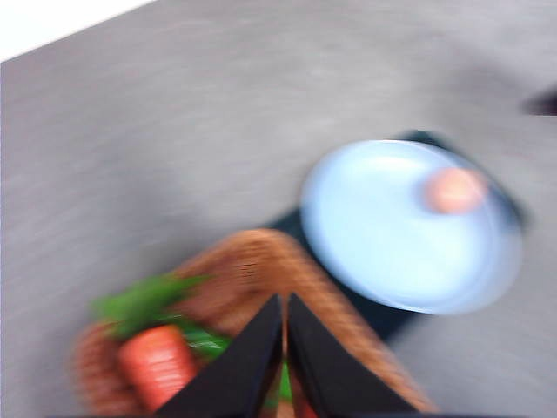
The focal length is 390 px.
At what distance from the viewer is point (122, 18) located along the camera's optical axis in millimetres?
615

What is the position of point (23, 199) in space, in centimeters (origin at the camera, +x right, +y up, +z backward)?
(-30.1, 1.0, -44.8)

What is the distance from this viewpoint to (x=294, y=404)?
0.108 m

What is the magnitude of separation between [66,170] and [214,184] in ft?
0.576

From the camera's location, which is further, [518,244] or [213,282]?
[518,244]

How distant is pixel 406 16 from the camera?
0.642m

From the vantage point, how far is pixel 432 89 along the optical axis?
0.561 meters

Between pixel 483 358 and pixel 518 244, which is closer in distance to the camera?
pixel 483 358

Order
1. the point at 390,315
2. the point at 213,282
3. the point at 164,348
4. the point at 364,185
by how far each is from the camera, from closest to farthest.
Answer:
the point at 164,348 < the point at 213,282 < the point at 390,315 < the point at 364,185

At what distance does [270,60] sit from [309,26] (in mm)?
100

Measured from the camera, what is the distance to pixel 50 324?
380 millimetres

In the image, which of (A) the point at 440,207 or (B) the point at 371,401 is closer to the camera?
(B) the point at 371,401

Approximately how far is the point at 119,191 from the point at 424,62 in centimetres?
46.1

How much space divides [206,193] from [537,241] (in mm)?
377

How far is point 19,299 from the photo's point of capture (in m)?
0.392

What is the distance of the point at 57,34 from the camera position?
57.8 centimetres

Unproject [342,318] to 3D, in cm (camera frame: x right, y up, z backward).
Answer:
(4.4, -9.1, -32.8)

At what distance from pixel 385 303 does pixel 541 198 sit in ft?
0.794

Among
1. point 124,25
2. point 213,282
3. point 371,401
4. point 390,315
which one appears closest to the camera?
point 371,401

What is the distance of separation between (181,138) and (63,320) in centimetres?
24.3

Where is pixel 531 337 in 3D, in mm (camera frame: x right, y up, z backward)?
(237, -127, -389)

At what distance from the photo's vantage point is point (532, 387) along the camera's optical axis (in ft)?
1.200

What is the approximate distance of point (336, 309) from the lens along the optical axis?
33.1cm
